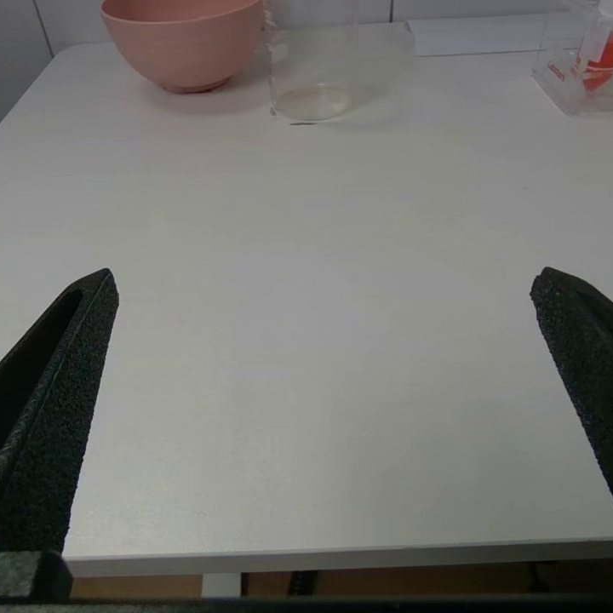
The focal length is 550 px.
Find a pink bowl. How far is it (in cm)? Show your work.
Location: (186, 41)
Edges: (117, 46), (255, 46)
Span in pixels = 255 − 117 = 138 px
True span ≈ 12.0 cm
Distance from the camera = focal length × true span ÷ span in pixels = 550 × 12.0 ÷ 138 = 47.8 cm
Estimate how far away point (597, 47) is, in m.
0.42
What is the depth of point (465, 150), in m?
0.41
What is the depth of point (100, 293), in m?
0.11
